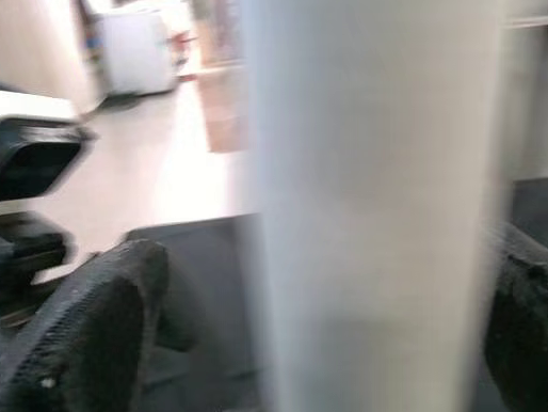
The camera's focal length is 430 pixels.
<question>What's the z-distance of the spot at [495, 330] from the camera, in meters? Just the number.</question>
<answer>0.076</answer>
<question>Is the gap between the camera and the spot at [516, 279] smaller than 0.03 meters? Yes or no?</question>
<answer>No.</answer>
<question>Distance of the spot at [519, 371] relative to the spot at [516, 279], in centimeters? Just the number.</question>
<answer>1.5</answer>
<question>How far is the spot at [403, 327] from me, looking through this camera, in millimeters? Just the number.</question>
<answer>64</answer>
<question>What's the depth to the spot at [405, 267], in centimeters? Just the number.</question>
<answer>5.9</answer>
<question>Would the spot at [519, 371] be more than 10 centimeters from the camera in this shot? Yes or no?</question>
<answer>No.</answer>
